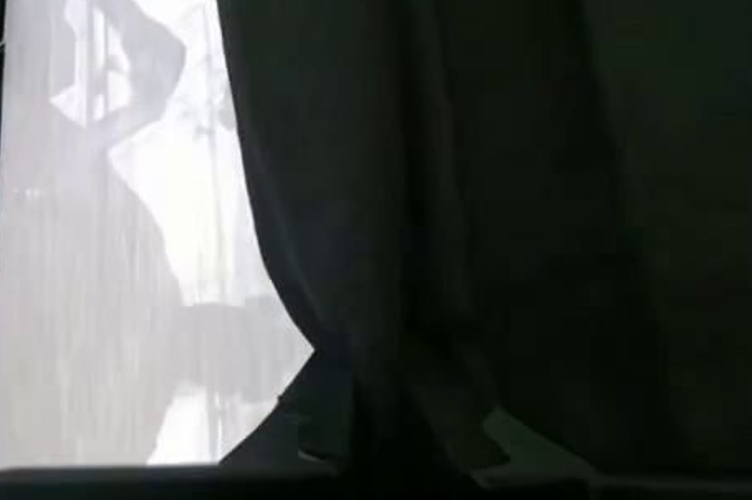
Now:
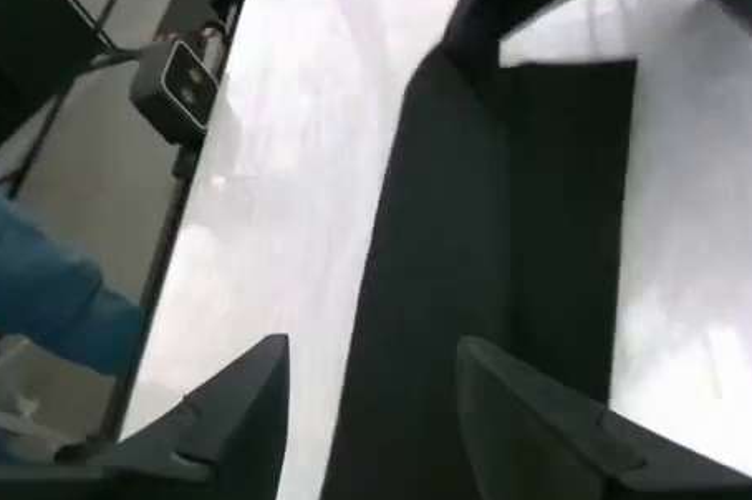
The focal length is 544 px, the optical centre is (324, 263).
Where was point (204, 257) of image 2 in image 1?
[20, 193]
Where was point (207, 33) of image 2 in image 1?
out of view
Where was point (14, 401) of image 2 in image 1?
hidden
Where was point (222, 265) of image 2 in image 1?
[33, 196]
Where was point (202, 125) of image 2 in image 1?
out of view
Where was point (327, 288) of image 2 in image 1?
[108, 186]
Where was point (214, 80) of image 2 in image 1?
out of view
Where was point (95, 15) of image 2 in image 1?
out of view
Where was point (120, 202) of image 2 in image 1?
hidden
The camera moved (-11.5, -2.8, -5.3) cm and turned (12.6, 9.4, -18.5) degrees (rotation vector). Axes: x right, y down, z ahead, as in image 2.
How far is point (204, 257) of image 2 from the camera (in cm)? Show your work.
Match in image 1: (20, 193)
Lens distortion: small
With the camera's turn undone = (20, 193) rotated by (-12.6, -9.4, 18.5) degrees = (-76, 194)
Shift in x = -76 - 204 = -280 px
Pixels from centre = -76 - 324 = -400 px
Depth = (focal length * move right - pixels from centre * move ahead) / shift = (544 * (-11.5) - (-400) * (-5.3)) / (-280) = (-6256 - 2120) / (-280) = -8376 / (-280) = 29.9 cm
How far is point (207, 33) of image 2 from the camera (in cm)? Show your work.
Match in image 1: out of view, so can't triangulate
Depth by eye ≈ 39.2 cm
